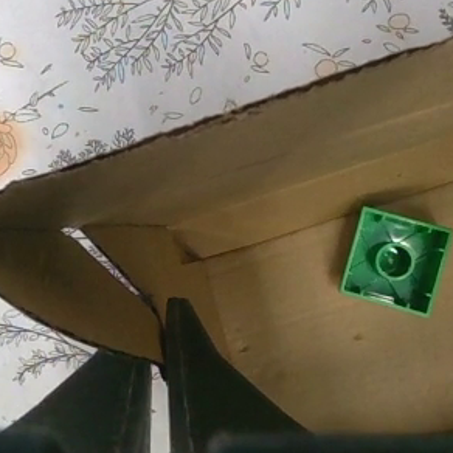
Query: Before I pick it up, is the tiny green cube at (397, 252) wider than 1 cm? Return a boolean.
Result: true
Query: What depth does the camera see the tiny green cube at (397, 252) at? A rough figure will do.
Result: Roughly 24 cm.
